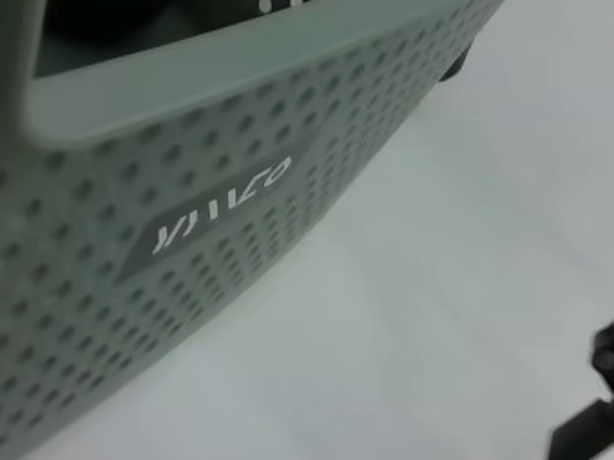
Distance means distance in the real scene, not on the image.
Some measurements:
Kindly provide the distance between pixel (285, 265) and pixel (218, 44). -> 22.9 cm.
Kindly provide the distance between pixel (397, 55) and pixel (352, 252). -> 16.7 cm.
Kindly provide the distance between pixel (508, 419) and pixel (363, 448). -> 6.9 cm.
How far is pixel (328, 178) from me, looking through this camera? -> 30.0 cm.
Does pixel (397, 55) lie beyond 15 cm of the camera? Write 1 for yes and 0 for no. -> 1
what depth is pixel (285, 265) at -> 38.1 cm.
